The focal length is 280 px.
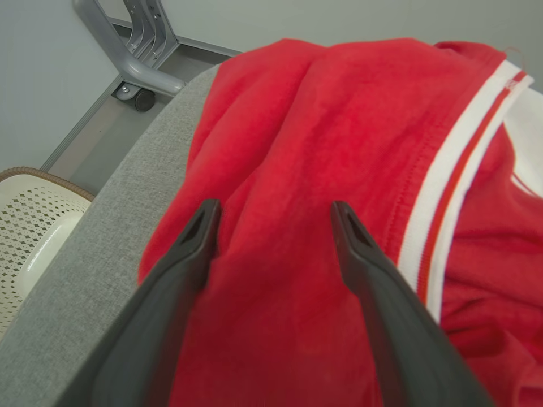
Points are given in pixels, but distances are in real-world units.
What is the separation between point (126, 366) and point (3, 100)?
49.3 centimetres

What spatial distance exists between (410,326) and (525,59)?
0.421 metres

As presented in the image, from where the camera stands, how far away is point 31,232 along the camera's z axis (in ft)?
1.456

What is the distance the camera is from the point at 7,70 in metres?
0.358

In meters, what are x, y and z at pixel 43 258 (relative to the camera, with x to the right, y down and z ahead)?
(-0.402, 0.097, 0.463)

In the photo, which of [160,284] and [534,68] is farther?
[534,68]

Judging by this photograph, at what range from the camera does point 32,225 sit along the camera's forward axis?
43.8 centimetres

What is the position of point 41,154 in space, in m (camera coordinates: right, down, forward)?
(-0.380, -0.082, 0.442)

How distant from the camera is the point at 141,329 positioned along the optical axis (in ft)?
0.208

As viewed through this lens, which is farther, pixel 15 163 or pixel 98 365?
pixel 15 163

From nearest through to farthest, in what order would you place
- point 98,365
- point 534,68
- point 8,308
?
1. point 98,365
2. point 534,68
3. point 8,308

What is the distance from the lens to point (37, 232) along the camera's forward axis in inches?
17.71

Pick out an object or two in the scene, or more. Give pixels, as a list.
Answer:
- grey cloth-covered counter (91, 254)

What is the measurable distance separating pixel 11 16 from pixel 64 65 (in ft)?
0.300

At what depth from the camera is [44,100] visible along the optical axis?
1.368 ft

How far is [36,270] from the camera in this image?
0.455 m

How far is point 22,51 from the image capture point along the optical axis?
36.8cm

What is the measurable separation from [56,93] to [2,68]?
82 mm
